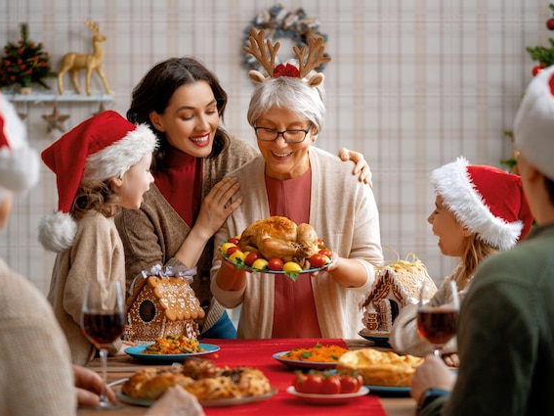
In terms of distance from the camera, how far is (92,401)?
5.46ft

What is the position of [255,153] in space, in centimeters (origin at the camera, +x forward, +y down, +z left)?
(354, -24, 10)

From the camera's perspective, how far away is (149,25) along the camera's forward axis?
229 inches

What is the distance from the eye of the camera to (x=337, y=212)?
10.1 ft

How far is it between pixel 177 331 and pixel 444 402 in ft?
4.24

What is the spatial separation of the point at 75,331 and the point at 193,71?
49.2 inches

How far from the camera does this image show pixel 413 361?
6.27ft

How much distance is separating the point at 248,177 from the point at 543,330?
6.85 feet

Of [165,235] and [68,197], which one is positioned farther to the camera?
[165,235]

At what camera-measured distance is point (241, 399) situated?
5.52ft

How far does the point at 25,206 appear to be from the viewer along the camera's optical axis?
587 cm

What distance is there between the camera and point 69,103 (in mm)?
5854

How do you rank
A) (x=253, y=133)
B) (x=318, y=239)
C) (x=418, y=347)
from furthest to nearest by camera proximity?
(x=253, y=133) → (x=318, y=239) → (x=418, y=347)

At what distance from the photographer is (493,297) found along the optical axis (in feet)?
4.07

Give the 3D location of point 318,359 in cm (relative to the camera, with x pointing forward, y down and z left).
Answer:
(208, 40, -11)

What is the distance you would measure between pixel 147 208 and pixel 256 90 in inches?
25.1

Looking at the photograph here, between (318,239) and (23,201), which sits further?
(23,201)

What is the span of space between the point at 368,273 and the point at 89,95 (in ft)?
11.4

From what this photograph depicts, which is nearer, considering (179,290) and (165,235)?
(179,290)

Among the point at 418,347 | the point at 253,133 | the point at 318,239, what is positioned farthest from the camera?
the point at 253,133

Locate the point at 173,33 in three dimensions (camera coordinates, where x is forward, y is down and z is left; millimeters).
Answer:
(5820, -1268, 755)

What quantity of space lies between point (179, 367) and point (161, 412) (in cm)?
43

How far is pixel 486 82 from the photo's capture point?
5.86 m
